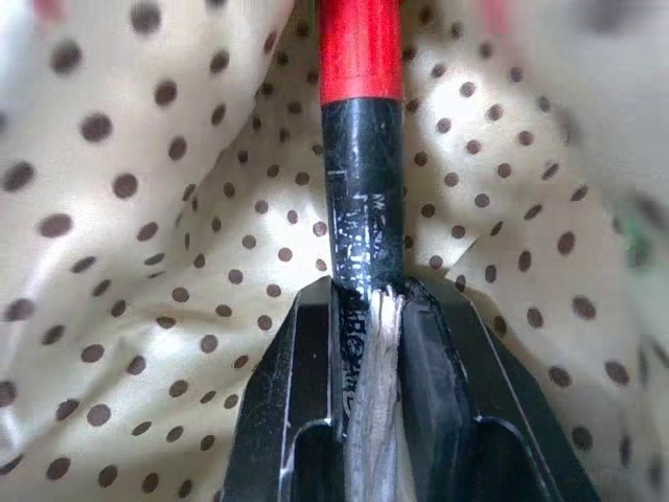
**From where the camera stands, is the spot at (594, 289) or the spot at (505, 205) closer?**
the spot at (594, 289)

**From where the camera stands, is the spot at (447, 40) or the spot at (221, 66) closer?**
the spot at (221, 66)

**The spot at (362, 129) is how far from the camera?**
8.6 cm

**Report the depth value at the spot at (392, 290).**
8.9 cm

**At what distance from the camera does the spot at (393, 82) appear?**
8.6 cm

